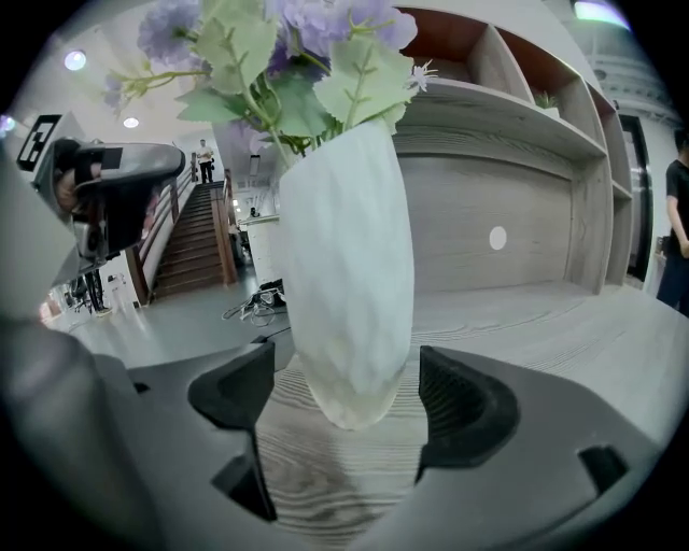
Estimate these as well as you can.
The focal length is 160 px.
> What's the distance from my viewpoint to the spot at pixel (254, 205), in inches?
173 in
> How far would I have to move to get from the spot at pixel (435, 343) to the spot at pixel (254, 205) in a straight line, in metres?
5.51 m
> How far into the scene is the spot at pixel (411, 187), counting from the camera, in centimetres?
27 cm
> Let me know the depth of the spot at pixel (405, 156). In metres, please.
0.25 m
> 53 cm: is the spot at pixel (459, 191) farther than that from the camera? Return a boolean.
false
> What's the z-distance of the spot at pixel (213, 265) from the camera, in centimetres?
209 cm
